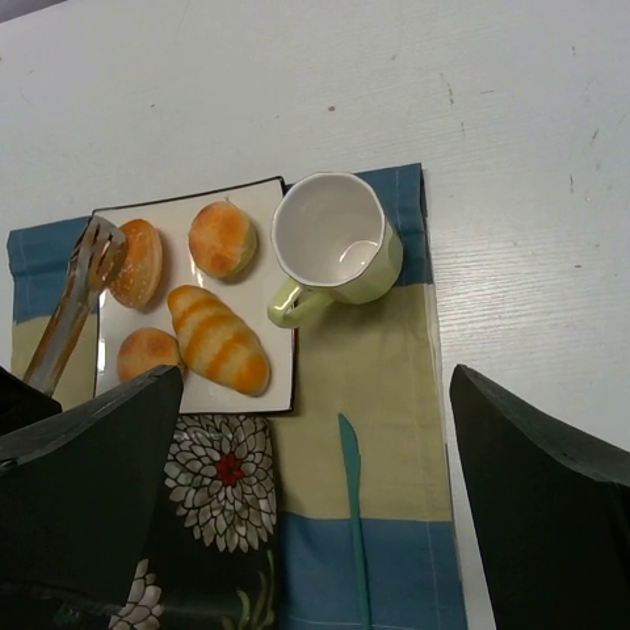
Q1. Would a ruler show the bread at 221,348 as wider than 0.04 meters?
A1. yes

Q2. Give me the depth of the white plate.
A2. 0.471 meters

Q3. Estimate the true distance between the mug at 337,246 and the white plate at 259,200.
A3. 0.091 meters

